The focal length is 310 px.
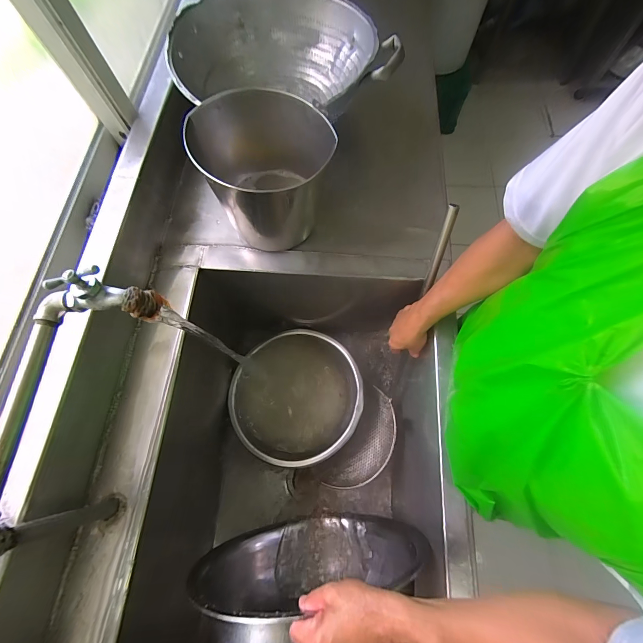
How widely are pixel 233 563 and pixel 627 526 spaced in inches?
27.37

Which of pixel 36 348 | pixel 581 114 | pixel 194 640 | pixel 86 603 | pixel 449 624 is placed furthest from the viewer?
pixel 581 114

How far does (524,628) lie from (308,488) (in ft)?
2.003

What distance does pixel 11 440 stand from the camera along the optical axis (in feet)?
1.061

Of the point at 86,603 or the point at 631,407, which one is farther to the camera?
the point at 86,603

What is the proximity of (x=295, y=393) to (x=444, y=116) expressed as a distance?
1.747m

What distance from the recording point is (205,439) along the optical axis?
0.780m

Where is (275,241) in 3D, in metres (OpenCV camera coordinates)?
(-0.091, -0.158, 0.619)

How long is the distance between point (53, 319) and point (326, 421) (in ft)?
2.113

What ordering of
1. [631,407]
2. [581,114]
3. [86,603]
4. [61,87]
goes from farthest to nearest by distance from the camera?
[581,114]
[61,87]
[86,603]
[631,407]

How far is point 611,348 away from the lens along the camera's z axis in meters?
0.188

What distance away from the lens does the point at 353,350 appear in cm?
93.1

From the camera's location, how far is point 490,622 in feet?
1.017

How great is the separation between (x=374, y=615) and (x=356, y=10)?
1.052 metres

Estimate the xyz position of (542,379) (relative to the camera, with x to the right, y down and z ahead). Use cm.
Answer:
(17.2, 4.5, 23.7)

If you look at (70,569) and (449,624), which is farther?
(70,569)

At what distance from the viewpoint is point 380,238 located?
66.2cm

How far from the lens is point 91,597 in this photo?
0.435 m

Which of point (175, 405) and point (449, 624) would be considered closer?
point (449, 624)

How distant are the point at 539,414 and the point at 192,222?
0.664 metres

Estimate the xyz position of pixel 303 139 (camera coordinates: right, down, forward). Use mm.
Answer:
(-33, -333, 572)

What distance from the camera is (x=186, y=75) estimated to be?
686 mm

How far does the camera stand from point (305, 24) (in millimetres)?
751
